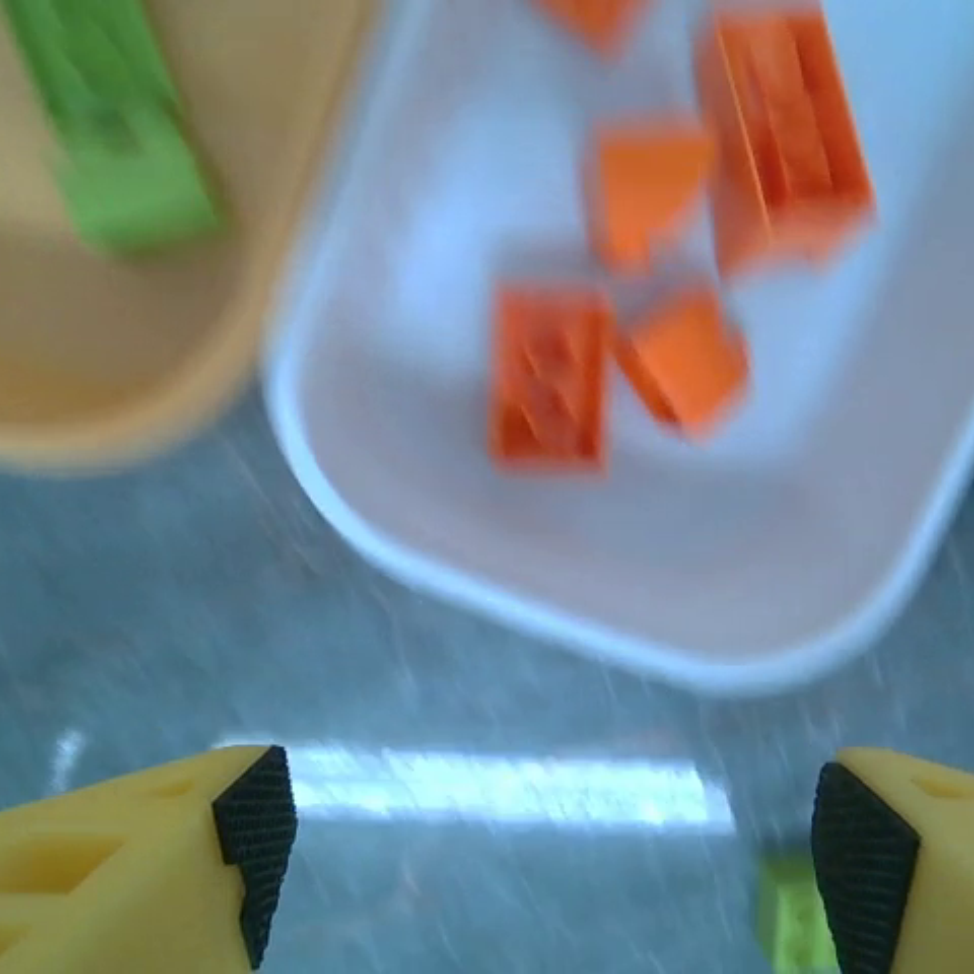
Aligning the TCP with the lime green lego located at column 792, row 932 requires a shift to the right.
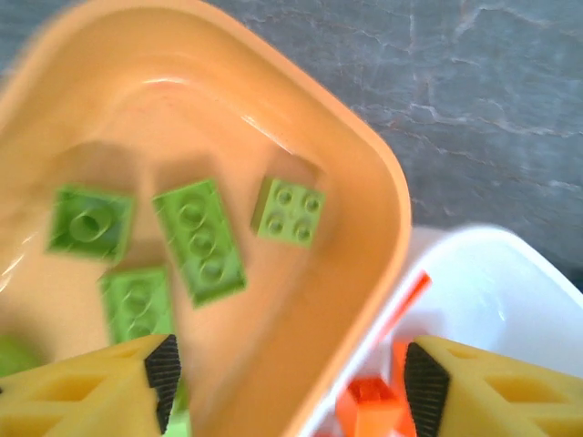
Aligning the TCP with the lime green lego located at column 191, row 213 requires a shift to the left.
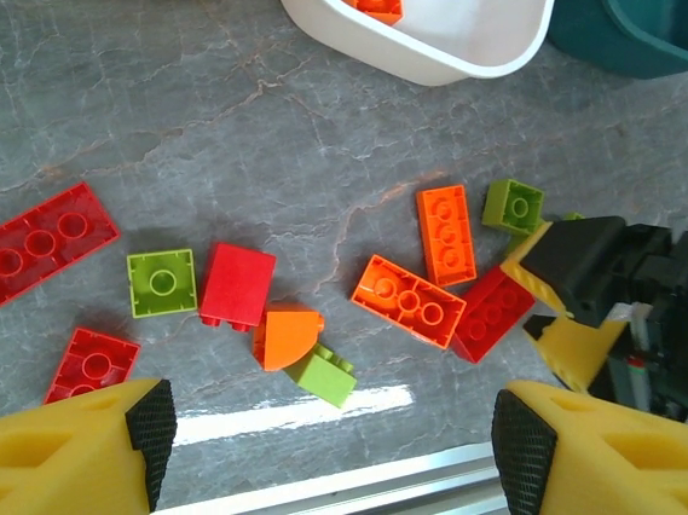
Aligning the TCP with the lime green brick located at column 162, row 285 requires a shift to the left.
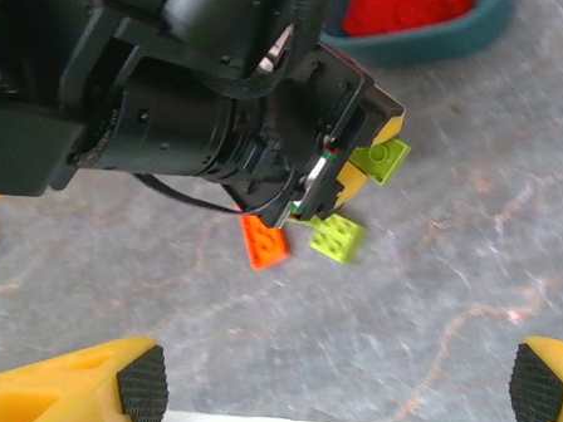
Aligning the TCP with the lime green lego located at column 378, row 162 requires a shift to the right.
